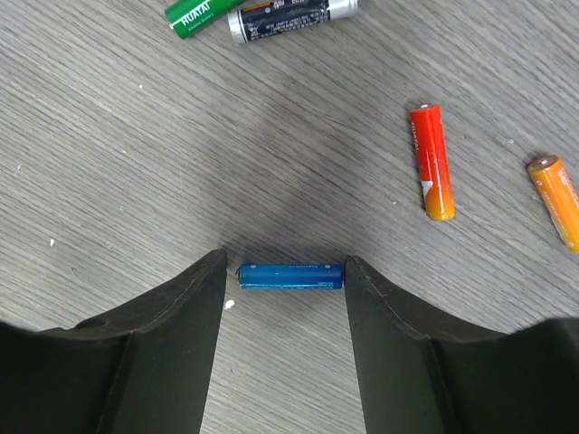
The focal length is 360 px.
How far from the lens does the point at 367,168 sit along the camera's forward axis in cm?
13.8

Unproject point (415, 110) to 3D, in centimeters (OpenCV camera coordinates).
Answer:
(4.4, -3.7, 12.5)

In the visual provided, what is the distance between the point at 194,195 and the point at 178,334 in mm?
68

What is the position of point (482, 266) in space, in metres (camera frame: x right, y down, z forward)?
(0.082, 0.021, 0.150)

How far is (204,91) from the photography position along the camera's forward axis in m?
0.129

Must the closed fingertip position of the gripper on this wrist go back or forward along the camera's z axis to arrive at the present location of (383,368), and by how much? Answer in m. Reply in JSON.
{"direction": "back", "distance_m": 0.063}

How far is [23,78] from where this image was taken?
5.06 inches

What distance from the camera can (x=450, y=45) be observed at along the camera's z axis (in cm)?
12.3

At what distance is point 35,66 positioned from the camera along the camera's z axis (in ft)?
0.418

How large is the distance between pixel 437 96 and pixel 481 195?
1.73 inches

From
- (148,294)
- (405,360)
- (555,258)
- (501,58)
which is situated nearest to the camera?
(405,360)

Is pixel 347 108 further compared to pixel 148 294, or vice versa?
pixel 347 108

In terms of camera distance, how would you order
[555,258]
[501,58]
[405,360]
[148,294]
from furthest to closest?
[555,258]
[501,58]
[148,294]
[405,360]

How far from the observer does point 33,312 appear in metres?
0.161

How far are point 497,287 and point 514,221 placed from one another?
0.031 metres

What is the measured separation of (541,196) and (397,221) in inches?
2.26

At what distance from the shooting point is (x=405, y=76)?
0.127 meters

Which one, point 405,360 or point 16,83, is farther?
point 16,83

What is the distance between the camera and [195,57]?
126 millimetres

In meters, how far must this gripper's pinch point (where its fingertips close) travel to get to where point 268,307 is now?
0.026

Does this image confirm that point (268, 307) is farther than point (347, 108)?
Yes

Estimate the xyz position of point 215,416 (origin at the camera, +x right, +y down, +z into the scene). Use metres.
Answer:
(-0.038, 0.102, 0.180)

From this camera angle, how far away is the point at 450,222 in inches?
5.68

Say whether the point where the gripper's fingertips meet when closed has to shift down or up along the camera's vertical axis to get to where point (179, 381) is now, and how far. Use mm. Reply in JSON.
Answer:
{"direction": "down", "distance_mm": 23}

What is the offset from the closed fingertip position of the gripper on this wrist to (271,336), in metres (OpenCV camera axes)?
(-0.006, 0.038, 0.014)

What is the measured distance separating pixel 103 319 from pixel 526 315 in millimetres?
169

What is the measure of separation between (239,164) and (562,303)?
0.504ft
